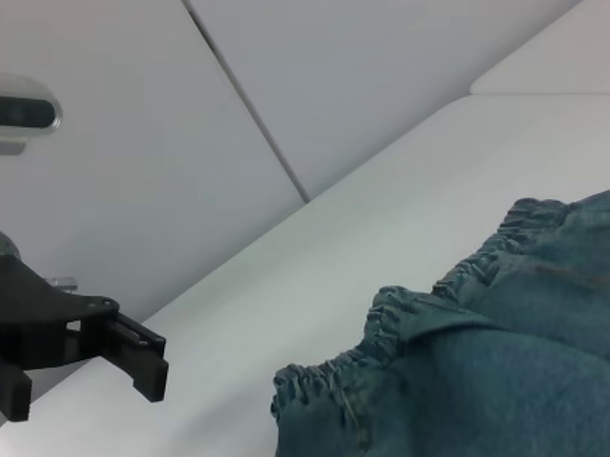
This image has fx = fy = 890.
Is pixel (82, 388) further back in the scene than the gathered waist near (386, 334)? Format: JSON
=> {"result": true}
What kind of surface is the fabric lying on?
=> A plain white surface
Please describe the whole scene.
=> A dark teal-blue garment with a gathered elastic edge lies on a plain white surface at the lower right. A black gripper comes in from the left edge. Behind the surface are pale grey panels with a dark seam between them, and part of a handle-like fitting shows at the upper left.
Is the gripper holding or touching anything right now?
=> No, the gripper appears empty and is not touching the fabric.
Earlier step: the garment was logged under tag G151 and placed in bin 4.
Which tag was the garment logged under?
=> The garment was logged under tag G151.
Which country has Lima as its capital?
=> Peru
